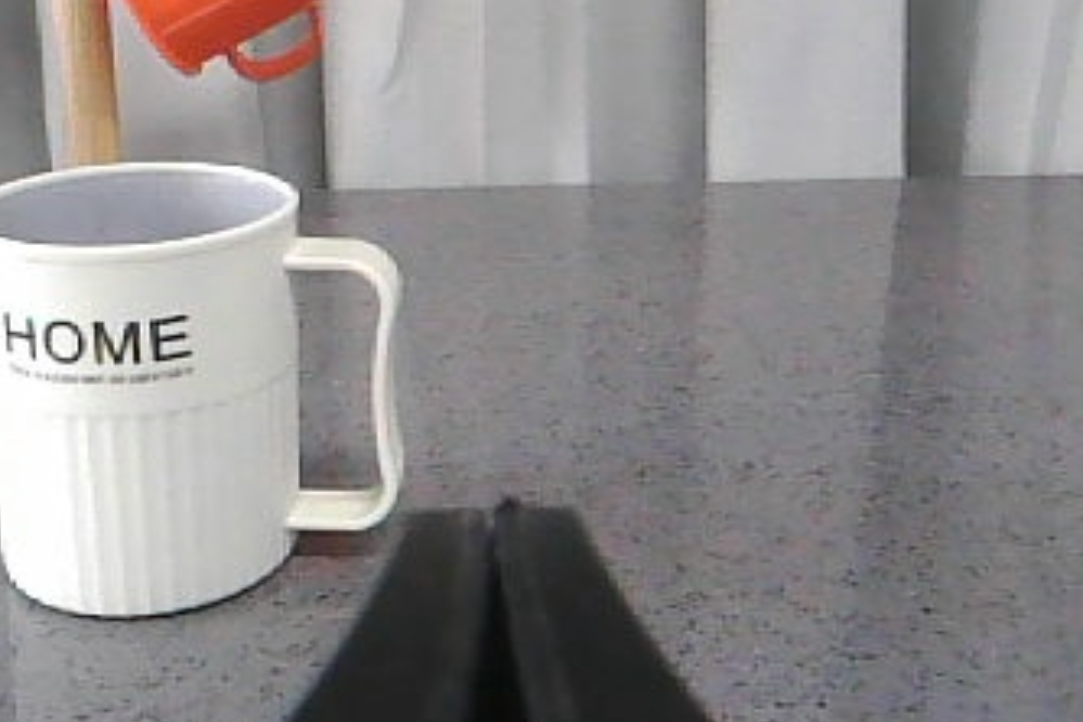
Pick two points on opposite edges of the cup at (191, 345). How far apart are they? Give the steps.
Real span ≈ 11.9 cm
Endpoints: (166, 164), (227, 599)
Apparent span = √((227 - 166)² + (599 - 164)²) = 439 px
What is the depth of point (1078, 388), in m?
0.526
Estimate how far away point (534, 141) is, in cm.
77.5
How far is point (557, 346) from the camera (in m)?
0.569
